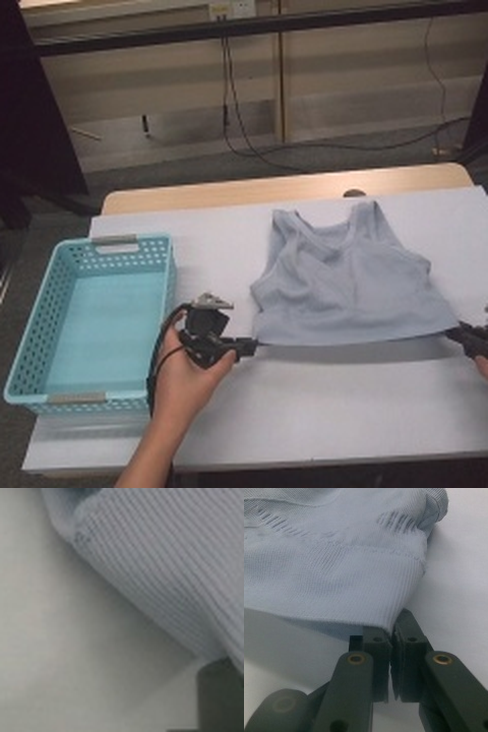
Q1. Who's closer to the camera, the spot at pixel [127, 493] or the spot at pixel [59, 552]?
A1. The spot at pixel [127, 493]

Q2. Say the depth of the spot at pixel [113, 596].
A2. 148 millimetres

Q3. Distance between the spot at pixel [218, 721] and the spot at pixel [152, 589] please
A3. 37 millimetres

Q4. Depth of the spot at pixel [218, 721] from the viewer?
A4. 85 millimetres

